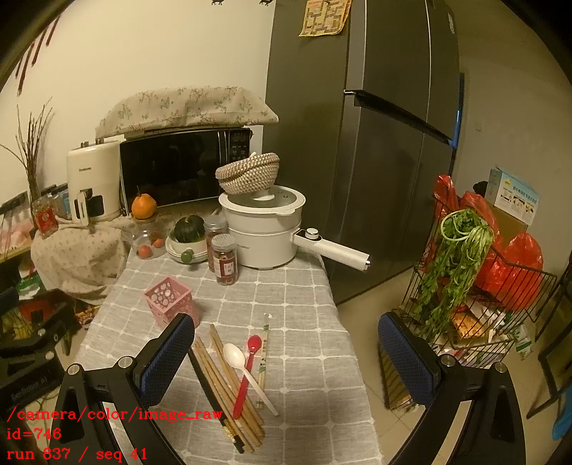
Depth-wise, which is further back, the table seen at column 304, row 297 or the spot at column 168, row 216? the spot at column 168, row 216
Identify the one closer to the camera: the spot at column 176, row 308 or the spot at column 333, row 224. the spot at column 176, row 308
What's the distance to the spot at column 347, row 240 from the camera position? 707 mm
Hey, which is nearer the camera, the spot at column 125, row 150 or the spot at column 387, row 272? the spot at column 125, row 150
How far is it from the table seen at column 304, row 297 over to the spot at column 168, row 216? 533 mm
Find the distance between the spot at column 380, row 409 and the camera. 519 mm
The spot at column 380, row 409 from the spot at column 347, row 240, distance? 576 mm
